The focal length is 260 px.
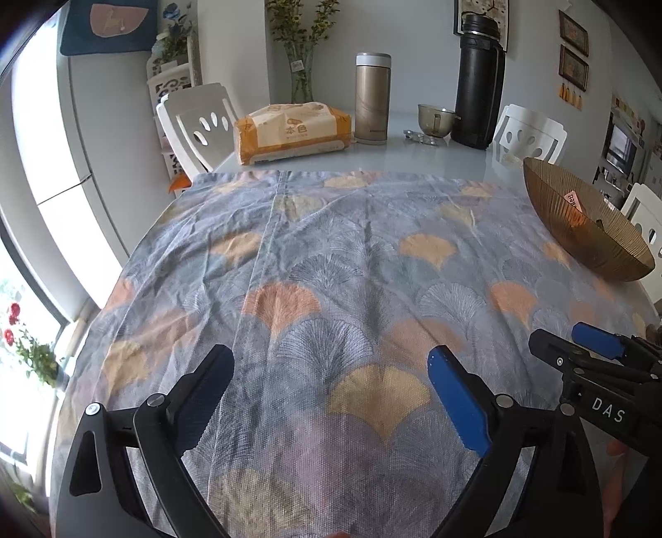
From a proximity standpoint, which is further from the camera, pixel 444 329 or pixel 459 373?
pixel 444 329

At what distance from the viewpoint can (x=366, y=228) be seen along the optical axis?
237 mm

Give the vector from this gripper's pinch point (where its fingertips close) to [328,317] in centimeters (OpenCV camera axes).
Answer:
(0.0, -0.8, 3.6)

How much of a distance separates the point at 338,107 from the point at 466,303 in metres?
0.95

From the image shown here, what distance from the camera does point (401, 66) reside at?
0.70m

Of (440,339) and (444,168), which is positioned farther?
(444,168)

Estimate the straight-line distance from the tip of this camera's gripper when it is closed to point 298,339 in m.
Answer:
0.03

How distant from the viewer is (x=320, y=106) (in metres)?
0.39

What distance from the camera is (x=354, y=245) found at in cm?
21.8

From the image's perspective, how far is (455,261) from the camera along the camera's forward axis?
0.677 feet

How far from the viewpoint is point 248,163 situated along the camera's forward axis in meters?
0.36

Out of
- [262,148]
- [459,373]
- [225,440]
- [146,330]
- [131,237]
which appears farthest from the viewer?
[131,237]

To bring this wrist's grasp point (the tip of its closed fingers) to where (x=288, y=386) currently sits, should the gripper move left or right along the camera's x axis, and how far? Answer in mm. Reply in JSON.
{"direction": "left", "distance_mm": 22}

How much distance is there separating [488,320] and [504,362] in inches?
1.43

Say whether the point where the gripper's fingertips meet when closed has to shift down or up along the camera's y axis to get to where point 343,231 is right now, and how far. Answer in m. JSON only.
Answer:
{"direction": "up", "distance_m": 0.077}

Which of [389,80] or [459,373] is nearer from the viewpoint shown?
[459,373]

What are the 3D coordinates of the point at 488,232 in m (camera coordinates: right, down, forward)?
(0.178, -0.049, 0.240)

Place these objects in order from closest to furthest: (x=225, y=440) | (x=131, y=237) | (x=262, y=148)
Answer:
(x=225, y=440) → (x=262, y=148) → (x=131, y=237)

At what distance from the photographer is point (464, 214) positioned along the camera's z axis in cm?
26.3

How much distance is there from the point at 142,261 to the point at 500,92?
29.68 inches

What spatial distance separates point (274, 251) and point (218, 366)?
0.13 meters

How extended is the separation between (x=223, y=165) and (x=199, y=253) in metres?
0.25

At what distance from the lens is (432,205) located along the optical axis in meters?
0.28

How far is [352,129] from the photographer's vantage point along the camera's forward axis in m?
0.53

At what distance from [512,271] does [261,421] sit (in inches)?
9.50

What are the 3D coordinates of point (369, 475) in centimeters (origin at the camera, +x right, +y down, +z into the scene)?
(2.0, 9.7, 9.5)

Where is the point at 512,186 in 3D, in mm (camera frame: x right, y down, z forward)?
(336, -164, 352)
